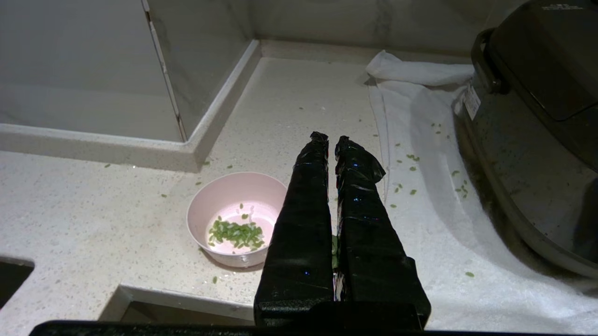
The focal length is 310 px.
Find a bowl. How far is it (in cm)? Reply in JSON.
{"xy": [236, 217], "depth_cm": 38.8}
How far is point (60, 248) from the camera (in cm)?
35.1
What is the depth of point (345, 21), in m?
0.676
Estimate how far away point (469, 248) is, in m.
0.359
